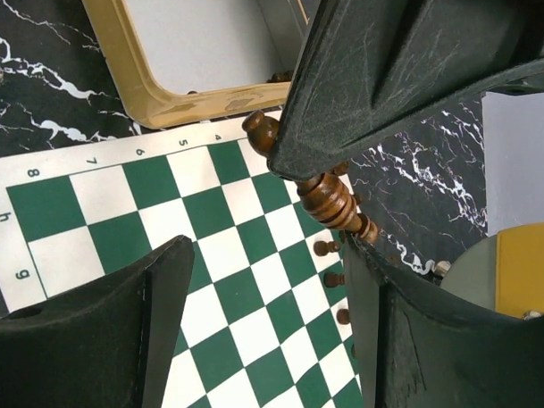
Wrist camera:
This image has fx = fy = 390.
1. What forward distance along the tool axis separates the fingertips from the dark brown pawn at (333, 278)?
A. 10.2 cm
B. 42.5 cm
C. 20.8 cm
A. 10.2 cm
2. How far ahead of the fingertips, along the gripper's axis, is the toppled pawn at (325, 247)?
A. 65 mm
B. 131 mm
B. 131 mm
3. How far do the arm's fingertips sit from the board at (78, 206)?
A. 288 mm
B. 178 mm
B. 178 mm
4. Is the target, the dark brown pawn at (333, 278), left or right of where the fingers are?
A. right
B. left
A. right
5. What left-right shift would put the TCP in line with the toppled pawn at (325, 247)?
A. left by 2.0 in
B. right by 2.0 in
B. right by 2.0 in
